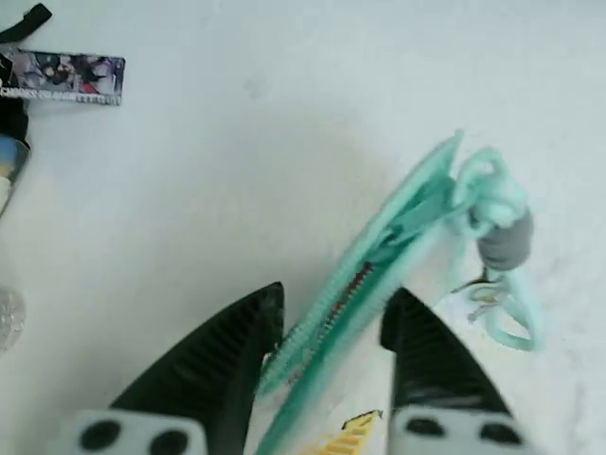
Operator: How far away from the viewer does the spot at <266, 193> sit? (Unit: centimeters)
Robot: 34.0 cm.
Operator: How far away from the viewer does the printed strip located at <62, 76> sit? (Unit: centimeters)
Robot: 38.5 cm.
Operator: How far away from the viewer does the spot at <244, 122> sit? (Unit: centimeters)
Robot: 35.6 cm.
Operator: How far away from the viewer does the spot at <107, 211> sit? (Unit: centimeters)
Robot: 37.1 cm.
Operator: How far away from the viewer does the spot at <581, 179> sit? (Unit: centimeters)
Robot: 28.7 cm.
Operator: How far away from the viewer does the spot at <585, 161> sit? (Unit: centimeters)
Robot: 28.8 cm.
